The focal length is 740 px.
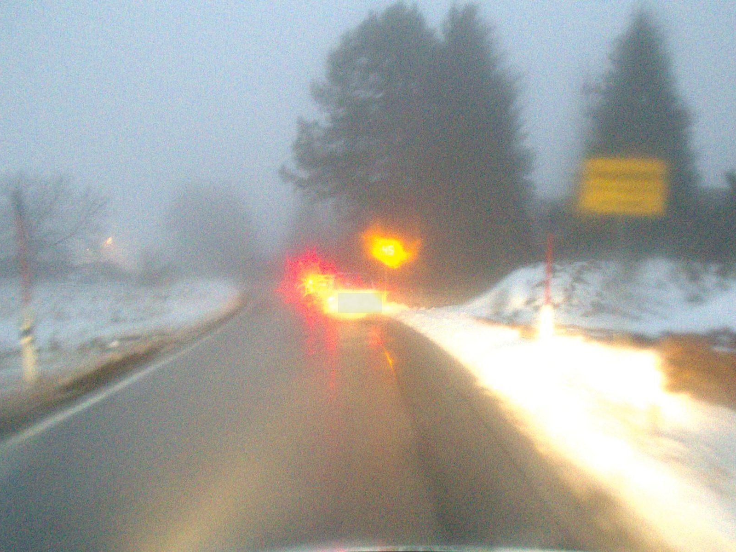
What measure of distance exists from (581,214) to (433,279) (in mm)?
18843

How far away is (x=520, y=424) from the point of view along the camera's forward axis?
7.44 meters

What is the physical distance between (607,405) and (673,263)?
17602mm

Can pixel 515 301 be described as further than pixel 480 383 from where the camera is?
Yes

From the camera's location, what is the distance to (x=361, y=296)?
834 inches

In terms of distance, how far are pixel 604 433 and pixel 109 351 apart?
996 cm

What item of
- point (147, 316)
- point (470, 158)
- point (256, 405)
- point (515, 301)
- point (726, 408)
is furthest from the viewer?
point (470, 158)

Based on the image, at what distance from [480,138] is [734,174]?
1110cm

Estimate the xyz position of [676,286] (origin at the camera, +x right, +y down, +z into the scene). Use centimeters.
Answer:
(903, 30, 2134)

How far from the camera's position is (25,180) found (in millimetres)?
9410

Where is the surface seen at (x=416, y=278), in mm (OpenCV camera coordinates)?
(1775, 91, 26917)

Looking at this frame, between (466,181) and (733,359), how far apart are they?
20.3 metres

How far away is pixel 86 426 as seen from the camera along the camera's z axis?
7.51m

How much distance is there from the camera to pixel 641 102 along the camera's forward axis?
2658 cm

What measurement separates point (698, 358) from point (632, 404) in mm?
865

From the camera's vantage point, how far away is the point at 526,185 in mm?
8017

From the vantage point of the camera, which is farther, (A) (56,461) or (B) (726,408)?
(B) (726,408)

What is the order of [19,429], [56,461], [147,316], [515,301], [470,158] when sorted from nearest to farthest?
[56,461]
[19,429]
[515,301]
[147,316]
[470,158]

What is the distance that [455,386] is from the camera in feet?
32.1

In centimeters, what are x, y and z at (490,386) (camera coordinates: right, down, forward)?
(165, 142, 997)

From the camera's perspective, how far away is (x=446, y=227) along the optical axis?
84.7 ft

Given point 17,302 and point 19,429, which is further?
point 17,302

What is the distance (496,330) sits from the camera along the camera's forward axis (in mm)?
14153
